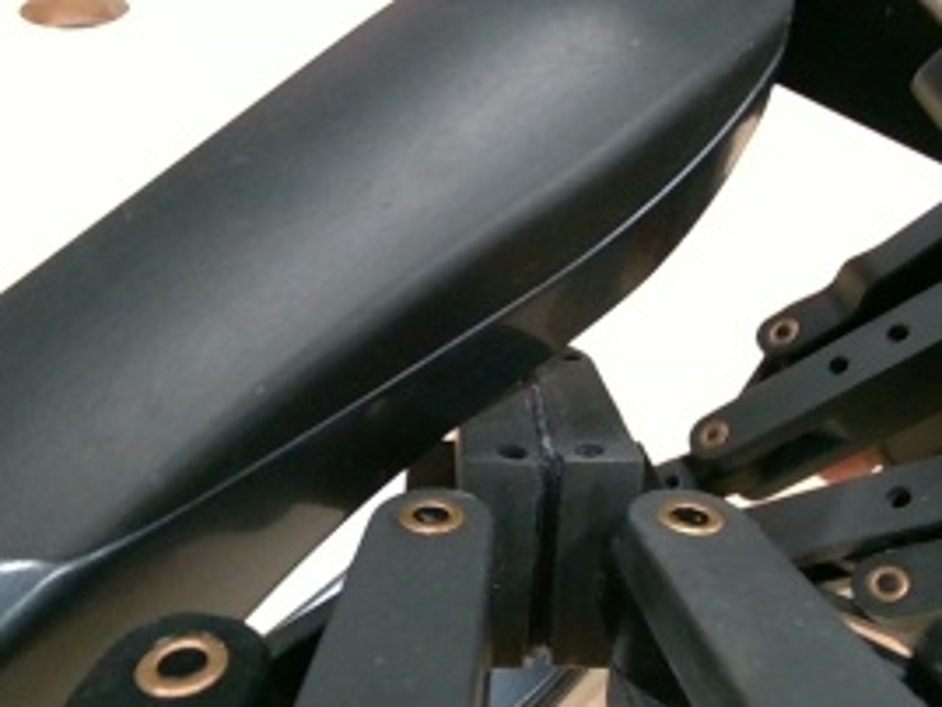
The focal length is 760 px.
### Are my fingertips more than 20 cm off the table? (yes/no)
no

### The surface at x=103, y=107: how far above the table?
about 0.0 cm

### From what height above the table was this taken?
about 16.5 cm

